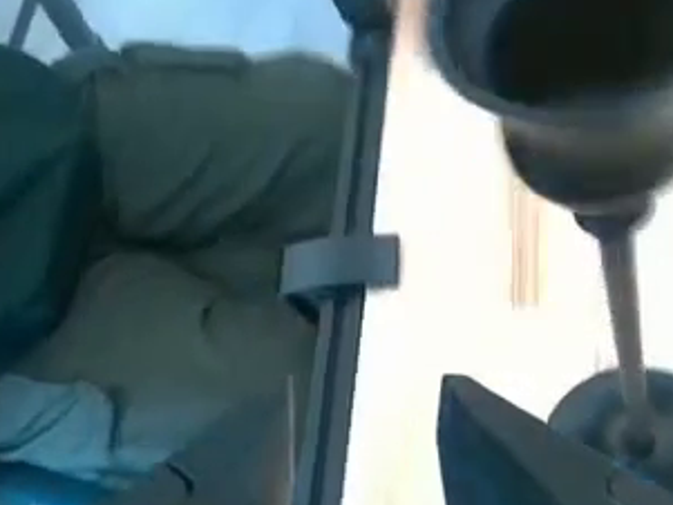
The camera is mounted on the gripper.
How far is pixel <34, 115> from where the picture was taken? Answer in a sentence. In this image, the depth of pixel <34, 115> is roughly 660 mm.
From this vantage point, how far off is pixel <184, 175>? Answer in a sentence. From where the picture was taken, pixel <184, 175> is about 686 mm away.
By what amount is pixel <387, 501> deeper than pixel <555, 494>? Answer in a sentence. Relative to the camera, pixel <387, 501> is deeper than pixel <555, 494> by 223 mm.
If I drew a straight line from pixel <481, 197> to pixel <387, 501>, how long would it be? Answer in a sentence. The estimated distance from pixel <387, 501> to pixel <481, 197> is 141 mm.
